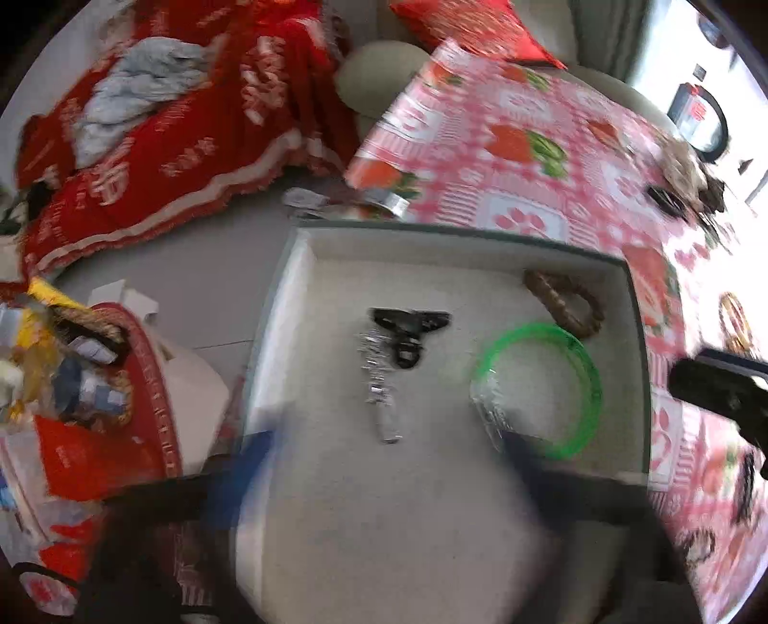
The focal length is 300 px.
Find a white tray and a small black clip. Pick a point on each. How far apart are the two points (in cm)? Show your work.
White tray: at (420, 529), depth ~ 12.8 cm
Small black clip: at (406, 326), depth ~ 15.3 cm
Difference across the image ~ 10.6 cm
Depth difference = 15.3 - 12.8 = 2.5 cm
Total distance = sqrt(difference across the image**2 + depth difference**2) = sqrt(10.6**2 + 2.5**2) = 10.9 cm
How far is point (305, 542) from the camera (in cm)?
12.9
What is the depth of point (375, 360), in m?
0.156
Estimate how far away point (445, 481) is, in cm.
13.6
